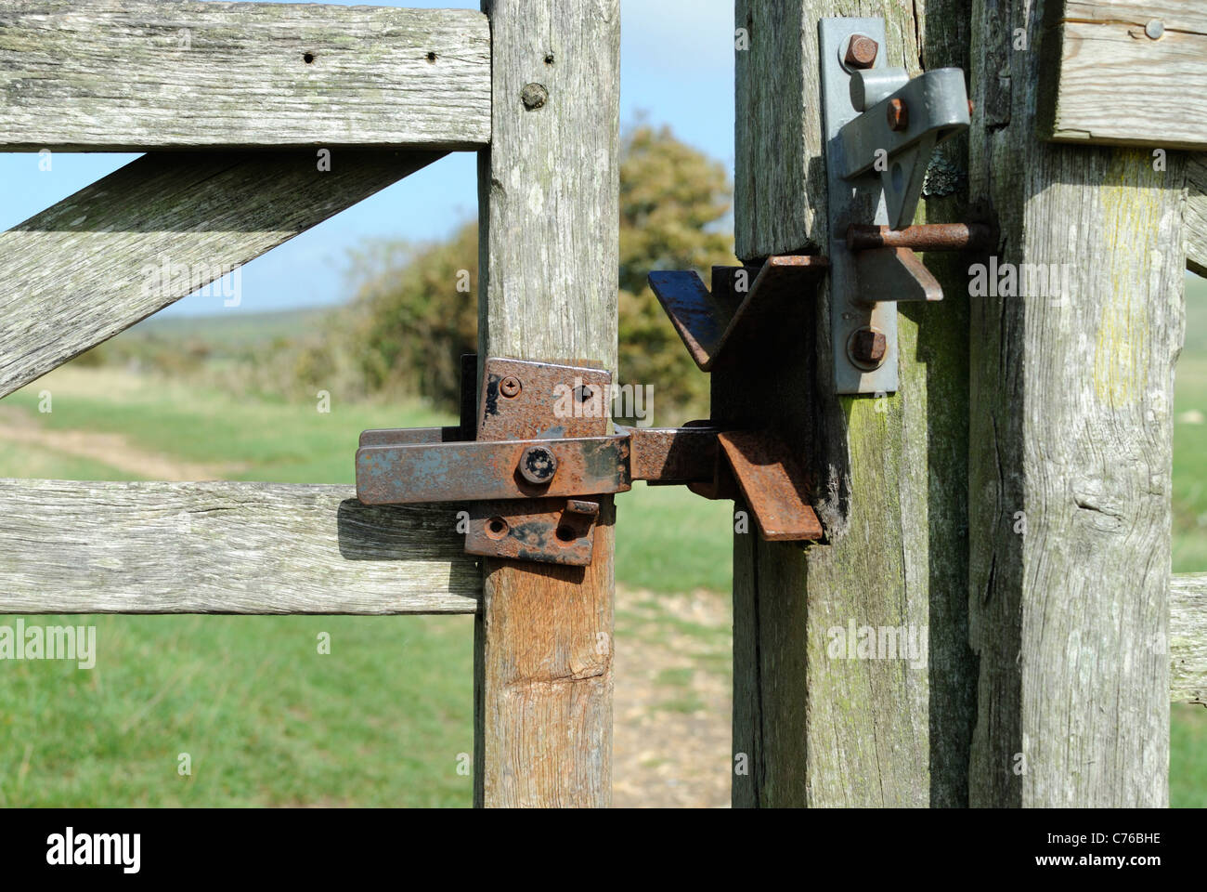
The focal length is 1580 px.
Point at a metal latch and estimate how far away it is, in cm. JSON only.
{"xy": [566, 462], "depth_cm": 84.8}
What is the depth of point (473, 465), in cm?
83.8
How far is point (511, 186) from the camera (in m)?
0.84
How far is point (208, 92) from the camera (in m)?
0.82
